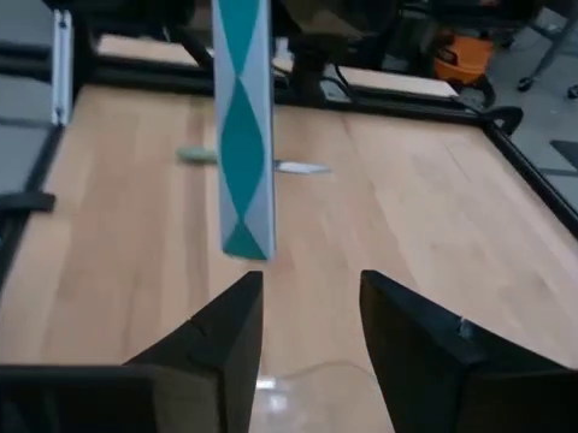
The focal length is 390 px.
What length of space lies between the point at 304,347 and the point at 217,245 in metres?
0.14

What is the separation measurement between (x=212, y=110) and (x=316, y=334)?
0.40 metres

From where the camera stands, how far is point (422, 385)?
0.07m

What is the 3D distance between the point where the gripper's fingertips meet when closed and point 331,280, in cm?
32.7

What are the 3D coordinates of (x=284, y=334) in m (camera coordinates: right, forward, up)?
(-0.004, 0.371, -0.113)

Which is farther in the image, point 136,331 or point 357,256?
point 357,256

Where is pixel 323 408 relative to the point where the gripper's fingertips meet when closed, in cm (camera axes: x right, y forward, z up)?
(2.2, 22.0, -14.4)

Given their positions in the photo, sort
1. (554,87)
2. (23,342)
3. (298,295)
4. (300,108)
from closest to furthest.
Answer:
1. (23,342)
2. (298,295)
3. (300,108)
4. (554,87)

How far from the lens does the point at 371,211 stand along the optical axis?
0.53 meters

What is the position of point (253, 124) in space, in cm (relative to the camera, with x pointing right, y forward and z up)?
(-0.8, 8.4, 2.0)

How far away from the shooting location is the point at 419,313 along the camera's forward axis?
0.08m

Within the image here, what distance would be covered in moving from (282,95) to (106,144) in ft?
0.99

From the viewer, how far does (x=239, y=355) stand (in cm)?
6.9

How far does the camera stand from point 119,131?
52.9 cm

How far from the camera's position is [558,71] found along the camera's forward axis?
150.35 inches

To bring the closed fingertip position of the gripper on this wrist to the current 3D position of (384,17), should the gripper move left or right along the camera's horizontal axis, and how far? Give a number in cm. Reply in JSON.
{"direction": "right", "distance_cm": 2.9}

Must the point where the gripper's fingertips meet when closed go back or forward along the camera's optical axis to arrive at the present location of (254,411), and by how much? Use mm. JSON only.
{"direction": "forward", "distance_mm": 205}

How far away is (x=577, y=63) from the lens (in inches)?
158.76

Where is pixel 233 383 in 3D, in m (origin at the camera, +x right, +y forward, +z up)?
(-0.009, 0.065, -0.028)

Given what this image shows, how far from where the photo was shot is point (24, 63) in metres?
0.58

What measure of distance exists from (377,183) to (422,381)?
0.52m

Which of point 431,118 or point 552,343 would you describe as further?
point 431,118

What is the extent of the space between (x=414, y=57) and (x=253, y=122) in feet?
10.64

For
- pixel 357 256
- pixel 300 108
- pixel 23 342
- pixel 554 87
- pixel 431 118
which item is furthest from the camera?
pixel 554 87

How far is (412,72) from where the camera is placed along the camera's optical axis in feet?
9.93

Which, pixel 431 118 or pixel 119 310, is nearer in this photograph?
pixel 119 310

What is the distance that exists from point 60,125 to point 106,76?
130mm
